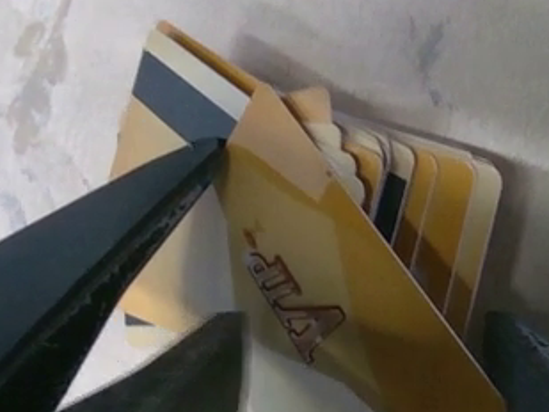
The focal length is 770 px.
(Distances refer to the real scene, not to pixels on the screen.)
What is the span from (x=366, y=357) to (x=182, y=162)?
59 mm

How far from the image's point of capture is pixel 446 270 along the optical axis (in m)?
0.141

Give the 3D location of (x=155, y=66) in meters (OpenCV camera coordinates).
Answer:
(-0.029, -0.035, 0.197)

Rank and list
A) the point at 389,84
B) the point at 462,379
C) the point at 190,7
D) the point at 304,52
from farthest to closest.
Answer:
the point at 190,7 > the point at 304,52 > the point at 389,84 > the point at 462,379

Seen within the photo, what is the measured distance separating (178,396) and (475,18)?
0.097 metres

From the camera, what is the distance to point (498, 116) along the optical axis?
148 millimetres

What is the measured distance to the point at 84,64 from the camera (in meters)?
0.281

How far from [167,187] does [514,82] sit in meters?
0.072

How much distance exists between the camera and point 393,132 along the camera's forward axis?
0.160 meters

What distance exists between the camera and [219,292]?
176 millimetres

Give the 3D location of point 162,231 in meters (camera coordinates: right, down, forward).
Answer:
(-0.022, 0.005, 0.157)

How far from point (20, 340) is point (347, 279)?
0.057 metres

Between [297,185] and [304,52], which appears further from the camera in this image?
[304,52]

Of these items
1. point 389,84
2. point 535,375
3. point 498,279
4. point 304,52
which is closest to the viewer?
point 535,375

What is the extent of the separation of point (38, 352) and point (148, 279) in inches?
2.65

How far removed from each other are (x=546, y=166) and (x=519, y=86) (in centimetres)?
1.7

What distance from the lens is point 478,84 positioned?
0.152 m

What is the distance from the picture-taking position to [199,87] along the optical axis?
18.3 cm

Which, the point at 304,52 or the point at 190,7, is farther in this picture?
the point at 190,7

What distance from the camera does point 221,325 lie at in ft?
0.433

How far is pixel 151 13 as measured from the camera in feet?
0.810

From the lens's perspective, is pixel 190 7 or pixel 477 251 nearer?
pixel 477 251

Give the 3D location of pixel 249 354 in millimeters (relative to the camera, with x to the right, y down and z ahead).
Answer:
(-5, 31, 166)
